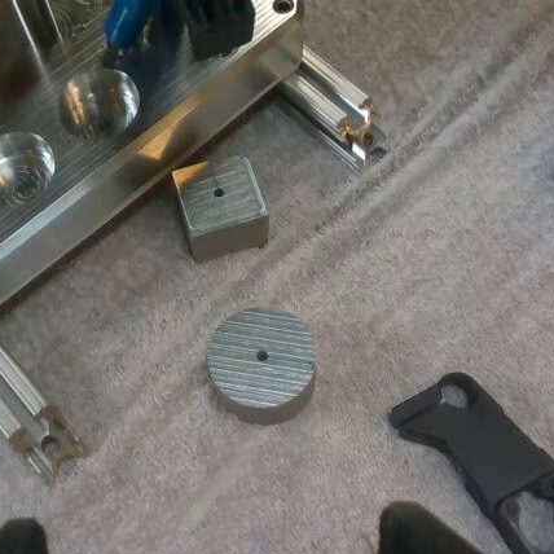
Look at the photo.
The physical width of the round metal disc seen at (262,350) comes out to five centimetres.
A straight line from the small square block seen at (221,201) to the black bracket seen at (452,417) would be fifteen centimetres long.
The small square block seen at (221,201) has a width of four centimetres.
